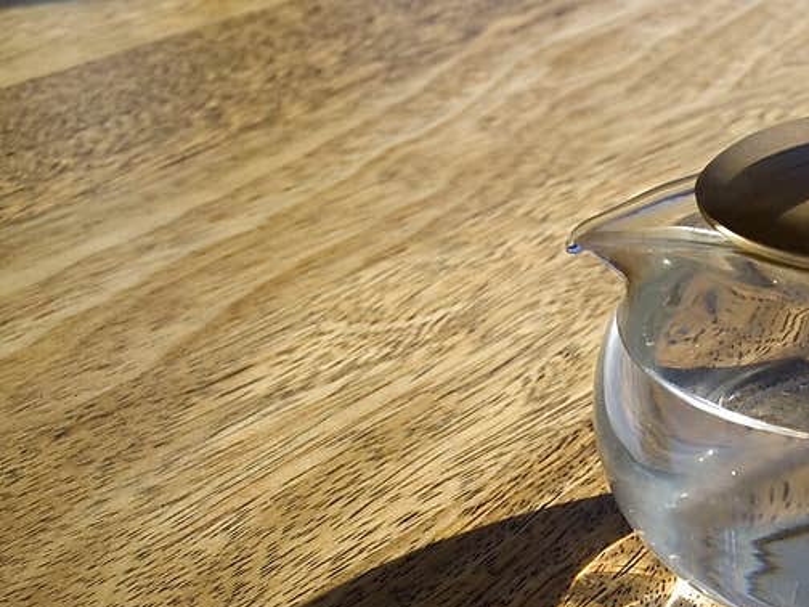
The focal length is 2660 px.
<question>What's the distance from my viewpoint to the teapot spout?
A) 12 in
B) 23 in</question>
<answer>B) 23 in</answer>
